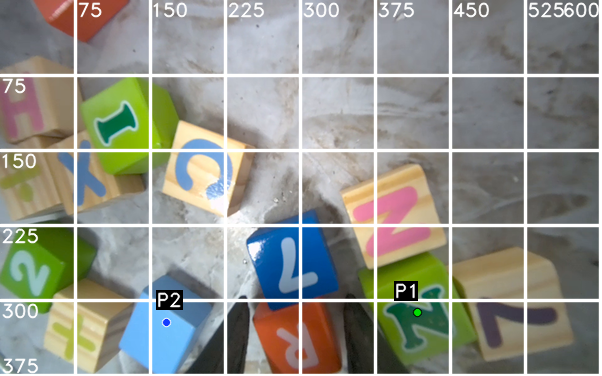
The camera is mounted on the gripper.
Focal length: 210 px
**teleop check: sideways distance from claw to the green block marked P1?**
Right: 4.3 centimetres

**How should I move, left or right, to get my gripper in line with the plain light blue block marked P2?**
Left

